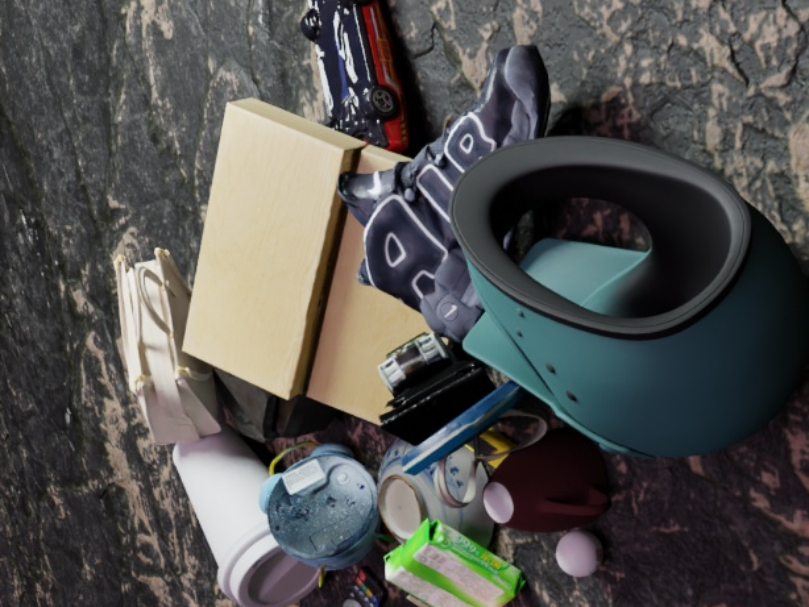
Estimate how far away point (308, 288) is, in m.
1.065
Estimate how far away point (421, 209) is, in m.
0.920
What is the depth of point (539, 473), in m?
0.967
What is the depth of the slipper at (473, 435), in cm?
95.2
